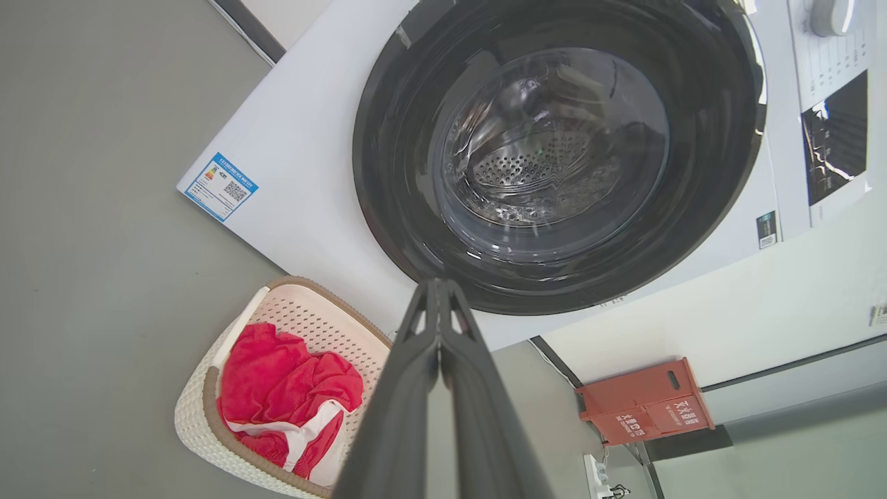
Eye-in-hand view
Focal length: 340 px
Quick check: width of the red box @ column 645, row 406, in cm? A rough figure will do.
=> ~54 centimetres
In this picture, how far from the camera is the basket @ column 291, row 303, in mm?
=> ~525 millimetres
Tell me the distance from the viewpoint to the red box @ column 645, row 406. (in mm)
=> ~1696 millimetres
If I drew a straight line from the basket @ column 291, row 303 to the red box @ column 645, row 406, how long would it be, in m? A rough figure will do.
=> ~1.84 metres
